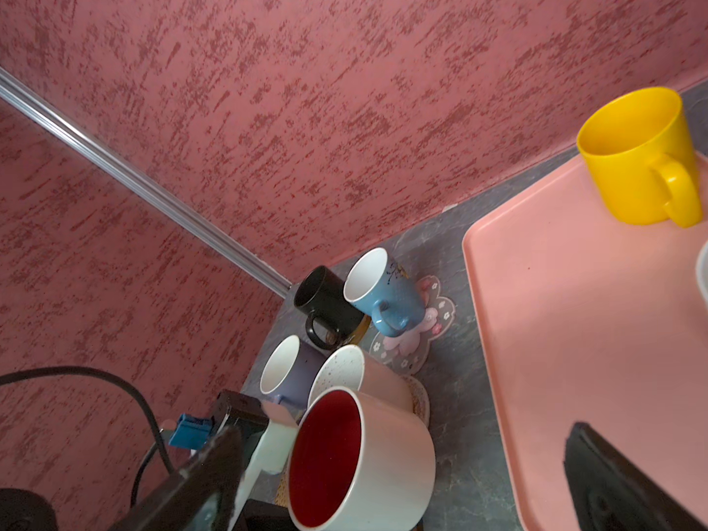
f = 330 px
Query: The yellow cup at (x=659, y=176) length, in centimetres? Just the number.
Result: 11.8
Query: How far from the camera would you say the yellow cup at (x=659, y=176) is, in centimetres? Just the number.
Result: 26.9
